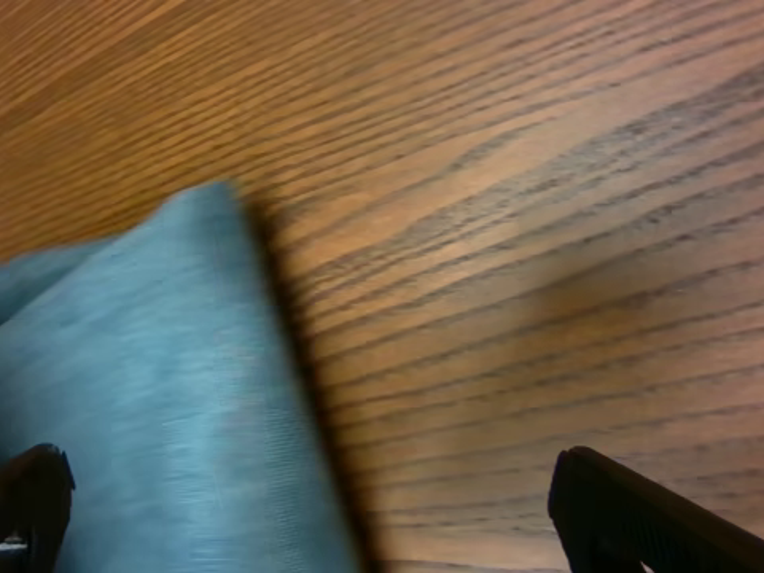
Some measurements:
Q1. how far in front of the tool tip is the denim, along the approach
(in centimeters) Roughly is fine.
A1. 10

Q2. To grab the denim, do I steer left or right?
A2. left

